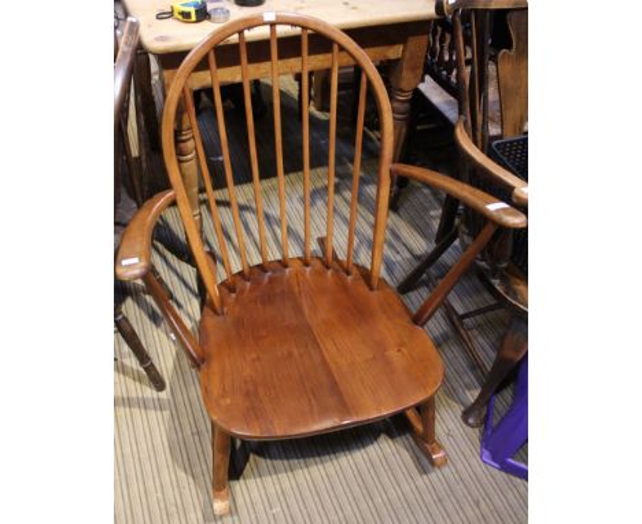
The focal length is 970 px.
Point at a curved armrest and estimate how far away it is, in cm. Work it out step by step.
Location: (465, 195)
Edges: (394, 163), (526, 224)
Apparent size = √((526 - 394)² + (224 - 163)²) = 145 px
Real size ≈ 25.9 cm
Depth = focal length · real size / apparent size = 970 · 25.9 / 145 = 173.3 cm
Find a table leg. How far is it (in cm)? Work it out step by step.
Location: (405, 95)
Edges: (390, 206), (413, 36)
Apparent size = √((413 - 390)² + (206 - 36)²) = 172 px
Real size ≈ 42.2 cm
Depth = focal length · real size / apparent size = 970 · 42.2 / 172 = 238.0 cm
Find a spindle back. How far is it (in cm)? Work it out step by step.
Location: (275, 67)
Edges: (220, 312), (286, 15)
Apparent size = √((286 - 220)² + (312 - 15)²) = 304 px
Real size ≈ 56.4 cm
Depth = focal length · real size / apparent size = 970 · 56.4 / 304 = 180.0 cm
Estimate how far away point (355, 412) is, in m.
1.72
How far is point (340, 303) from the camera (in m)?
1.92
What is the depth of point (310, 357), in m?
1.82
